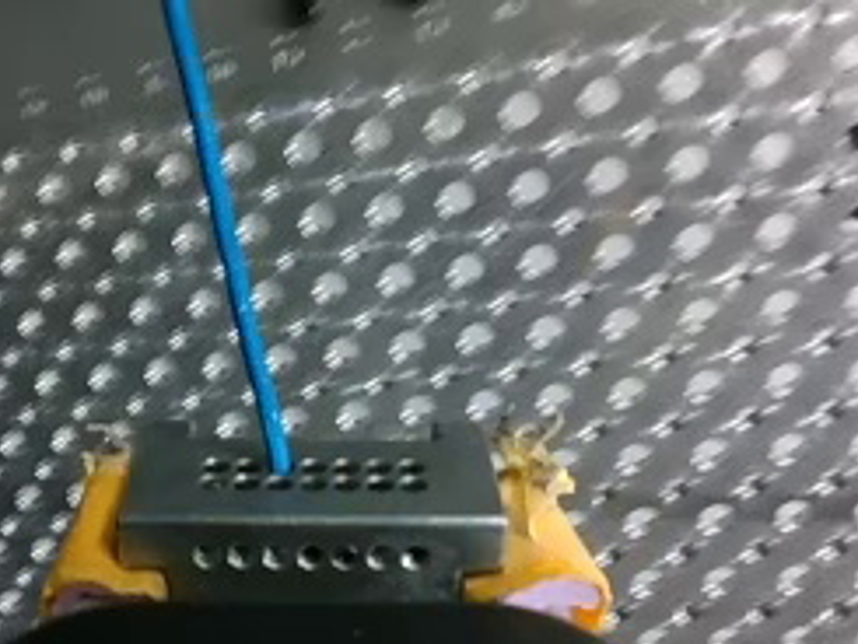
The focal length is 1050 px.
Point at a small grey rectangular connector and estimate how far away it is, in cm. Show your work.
Position in the image: (376, 526)
Edges: (124, 512), (502, 512)
Size in the image = 502 - 124 = 378 px
True size ≈ 4.2 cm
Distance from the camera = focal length · true size / size in the image = 1050 · 4.2 / 378 = 11.7 cm
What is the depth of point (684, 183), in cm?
27.3
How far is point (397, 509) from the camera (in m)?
0.117
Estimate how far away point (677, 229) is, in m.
0.277
